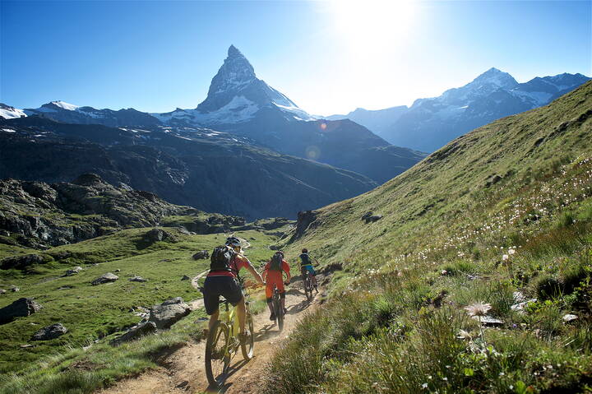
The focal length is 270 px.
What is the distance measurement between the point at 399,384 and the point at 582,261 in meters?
3.85

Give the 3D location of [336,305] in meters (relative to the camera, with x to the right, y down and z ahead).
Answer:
(1.26, 3.37, 8.35)

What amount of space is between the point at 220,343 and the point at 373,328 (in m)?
7.89

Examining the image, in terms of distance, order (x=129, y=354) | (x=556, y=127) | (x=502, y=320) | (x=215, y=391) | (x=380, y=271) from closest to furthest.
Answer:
(x=502, y=320), (x=215, y=391), (x=129, y=354), (x=380, y=271), (x=556, y=127)

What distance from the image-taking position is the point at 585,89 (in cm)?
3119

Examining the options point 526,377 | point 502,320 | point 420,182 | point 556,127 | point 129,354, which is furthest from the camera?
point 420,182

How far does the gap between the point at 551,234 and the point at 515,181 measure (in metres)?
13.3

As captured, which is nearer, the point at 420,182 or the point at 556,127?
the point at 556,127

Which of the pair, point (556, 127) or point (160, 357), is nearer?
point (160, 357)

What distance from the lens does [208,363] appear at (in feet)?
24.6

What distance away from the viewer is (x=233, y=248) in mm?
9016

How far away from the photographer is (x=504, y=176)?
20016 millimetres

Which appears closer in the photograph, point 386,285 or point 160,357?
point 386,285

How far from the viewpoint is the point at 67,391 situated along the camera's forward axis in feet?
25.2

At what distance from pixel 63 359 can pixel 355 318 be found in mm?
15705

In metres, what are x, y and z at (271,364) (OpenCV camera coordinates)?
(-0.52, 3.63, 5.81)

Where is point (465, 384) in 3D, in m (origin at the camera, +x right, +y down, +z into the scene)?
(1.67, 1.85, 2.65)

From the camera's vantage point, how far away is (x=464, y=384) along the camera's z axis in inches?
105

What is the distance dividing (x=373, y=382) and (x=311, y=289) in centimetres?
1529

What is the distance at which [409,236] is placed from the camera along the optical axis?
20922 millimetres

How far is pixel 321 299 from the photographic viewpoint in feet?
52.6

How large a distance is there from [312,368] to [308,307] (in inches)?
470

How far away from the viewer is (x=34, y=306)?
3030 centimetres
